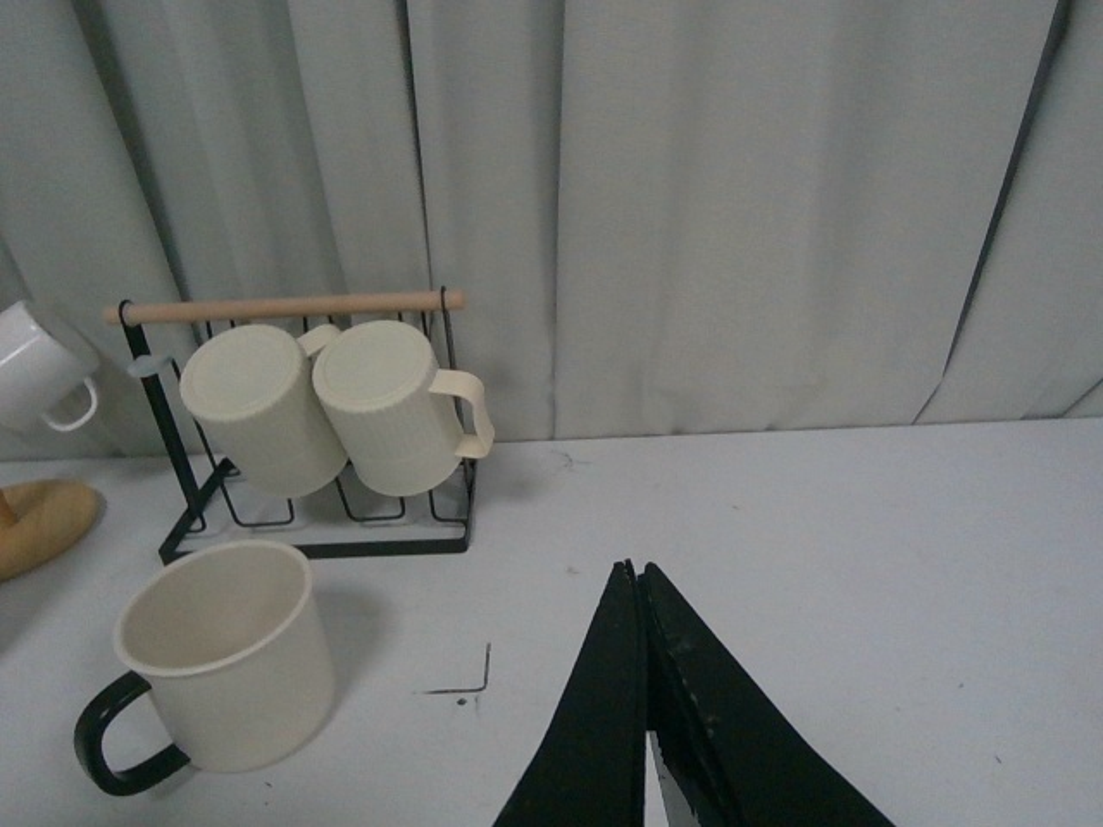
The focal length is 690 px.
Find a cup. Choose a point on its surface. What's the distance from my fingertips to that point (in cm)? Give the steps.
Where the fingertips would meet: pixel (606, 576), depth ≈ 10.0 cm
Cup: pixel (219, 638), depth ≈ 38.4 cm
Ahead = object depth - fingertip depth = 38.4 - 10.0 = 28.4 cm
Right of the fingertips ≈ -19.5 cm
Down from the fingertips ≈ 9.9 cm
Total distance = sqrt(ahead^2 + right^2 + down^2) = sqrt(28.4^2 + (-19.5)^2 + 9.9^2) = 35.8 cm
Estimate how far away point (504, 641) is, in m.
0.429
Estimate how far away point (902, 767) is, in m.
0.350
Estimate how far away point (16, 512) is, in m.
0.539
